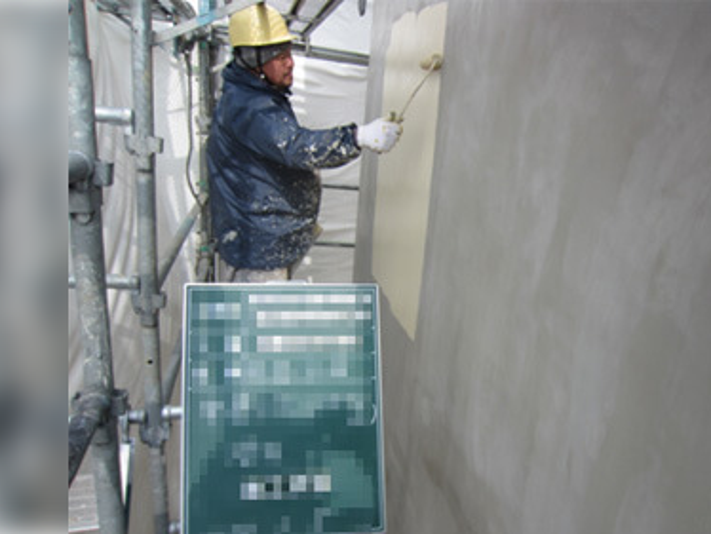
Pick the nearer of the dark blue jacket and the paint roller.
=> The paint roller.
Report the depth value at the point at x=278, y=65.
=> 3.16 metres.
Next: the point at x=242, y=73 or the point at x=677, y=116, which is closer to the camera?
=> The point at x=677, y=116.
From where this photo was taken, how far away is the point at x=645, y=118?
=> 1.37 metres.
